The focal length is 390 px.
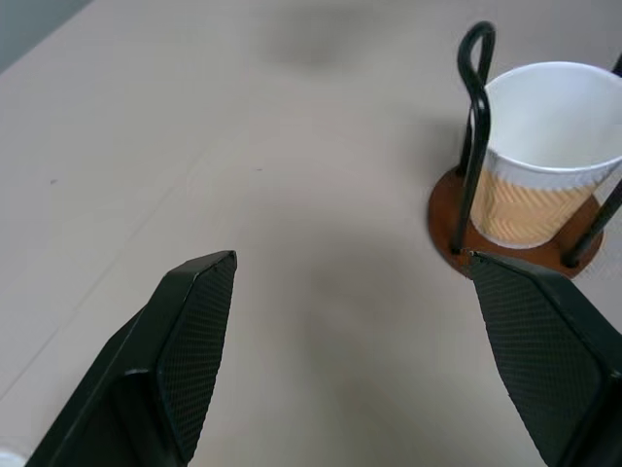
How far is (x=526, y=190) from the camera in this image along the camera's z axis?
0.629ft

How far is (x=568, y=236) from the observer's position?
0.240 m

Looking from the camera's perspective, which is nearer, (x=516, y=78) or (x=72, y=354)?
(x=516, y=78)

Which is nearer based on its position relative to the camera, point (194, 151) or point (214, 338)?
point (214, 338)

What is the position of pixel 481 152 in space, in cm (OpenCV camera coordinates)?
(7.9, -3.8, 17.7)

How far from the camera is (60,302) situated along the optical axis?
0.310m

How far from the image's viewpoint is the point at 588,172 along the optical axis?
172 mm

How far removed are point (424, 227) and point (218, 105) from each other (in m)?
0.250

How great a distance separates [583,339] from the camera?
0.201ft

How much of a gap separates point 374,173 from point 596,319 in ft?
0.810

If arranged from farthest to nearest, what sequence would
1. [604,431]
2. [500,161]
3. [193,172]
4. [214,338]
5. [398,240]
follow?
1. [193,172]
2. [398,240]
3. [500,161]
4. [214,338]
5. [604,431]

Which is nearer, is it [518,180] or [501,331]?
[501,331]

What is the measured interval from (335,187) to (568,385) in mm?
250

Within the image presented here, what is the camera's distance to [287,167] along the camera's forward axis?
12.88 inches

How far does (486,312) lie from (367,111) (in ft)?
0.906

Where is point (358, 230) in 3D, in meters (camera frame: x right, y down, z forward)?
(0.034, -0.004, 0.280)

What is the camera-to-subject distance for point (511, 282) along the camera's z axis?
0.082 metres

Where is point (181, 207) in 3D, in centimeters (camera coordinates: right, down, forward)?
(-11.3, -2.4, 33.2)

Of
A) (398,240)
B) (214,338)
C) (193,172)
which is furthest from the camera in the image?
(193,172)

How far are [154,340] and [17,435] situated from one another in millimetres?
289

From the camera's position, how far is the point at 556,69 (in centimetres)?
19.4

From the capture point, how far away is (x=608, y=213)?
19.5 centimetres

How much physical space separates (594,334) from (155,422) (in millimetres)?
73
